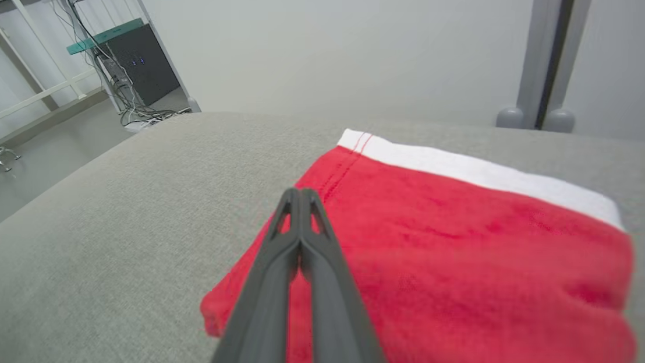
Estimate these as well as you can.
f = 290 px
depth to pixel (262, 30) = 66.9 cm
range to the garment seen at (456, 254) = 12.1 cm
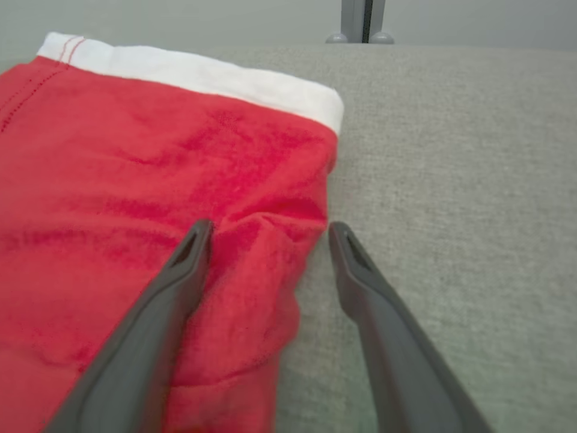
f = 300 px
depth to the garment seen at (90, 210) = 10.0 cm
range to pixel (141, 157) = 11.0 cm
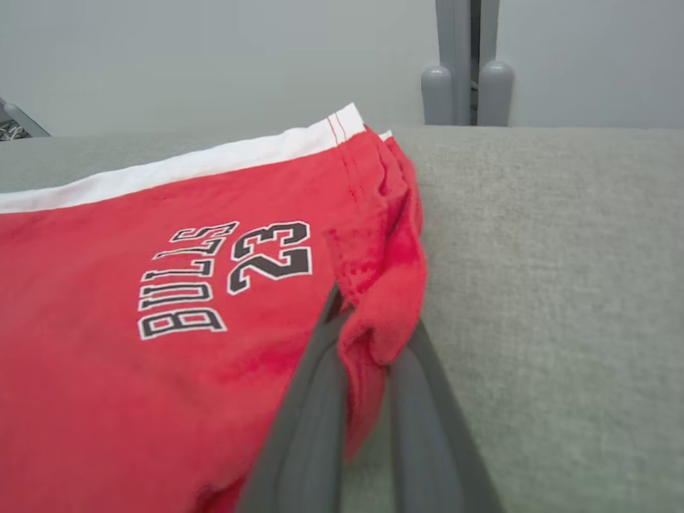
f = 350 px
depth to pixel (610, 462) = 9.0 cm
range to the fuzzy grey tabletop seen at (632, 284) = 11.8 cm
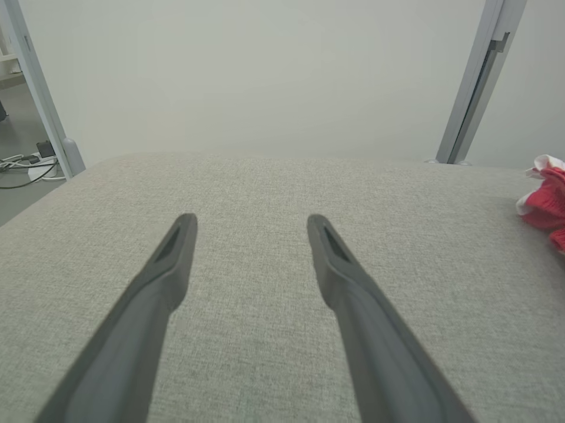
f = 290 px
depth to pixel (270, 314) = 19.1 cm
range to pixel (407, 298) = 20.2 cm
